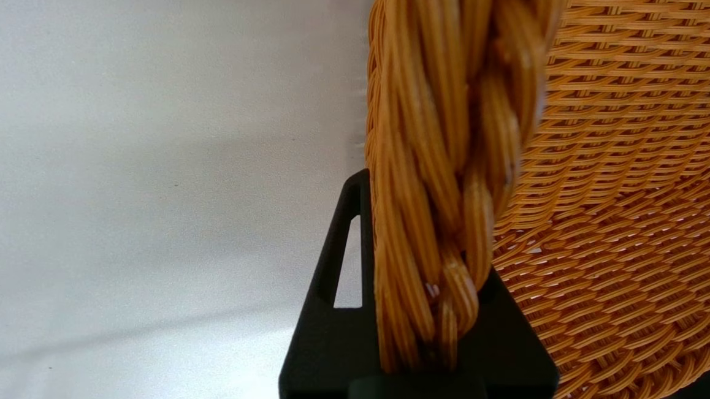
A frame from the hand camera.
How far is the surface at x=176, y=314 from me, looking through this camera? 7.3 inches
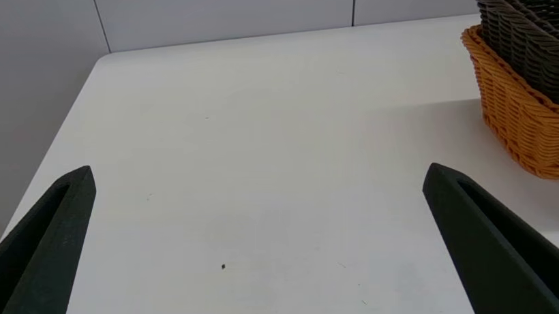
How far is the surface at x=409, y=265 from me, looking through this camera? 14.1 inches
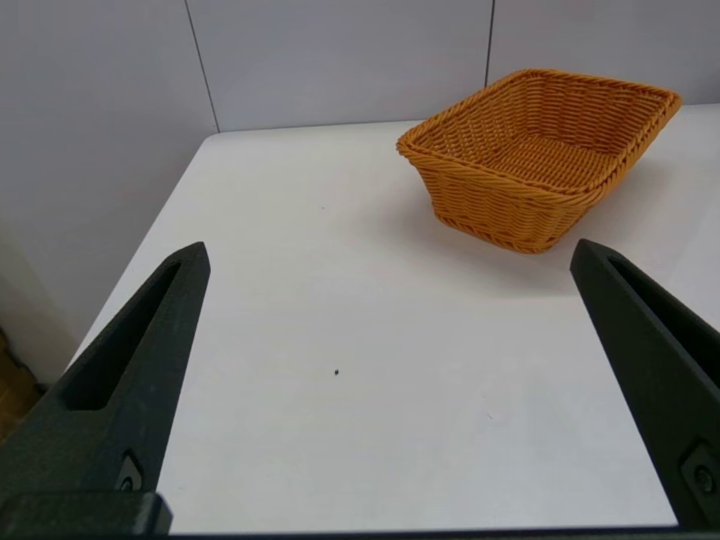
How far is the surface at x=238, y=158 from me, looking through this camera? 25.5 inches
